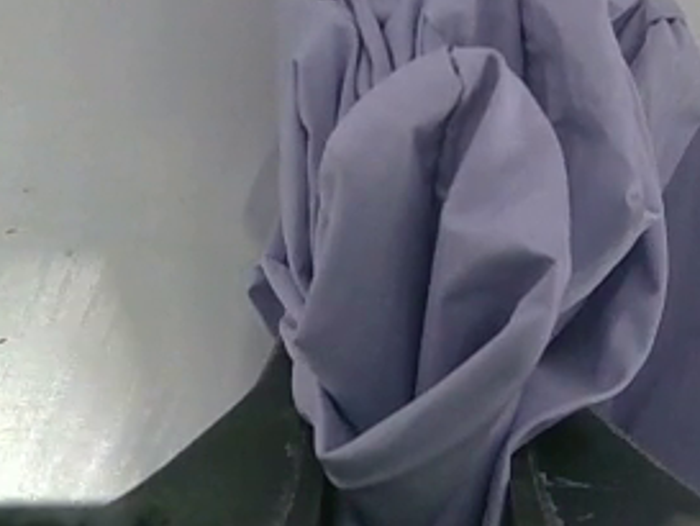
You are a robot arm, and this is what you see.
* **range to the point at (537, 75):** 0.114 metres
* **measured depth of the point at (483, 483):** 0.096 metres
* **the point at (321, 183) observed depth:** 0.104 metres
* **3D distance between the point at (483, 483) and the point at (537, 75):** 0.047 metres
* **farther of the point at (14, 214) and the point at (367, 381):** the point at (14, 214)
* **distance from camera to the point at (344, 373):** 0.101 metres
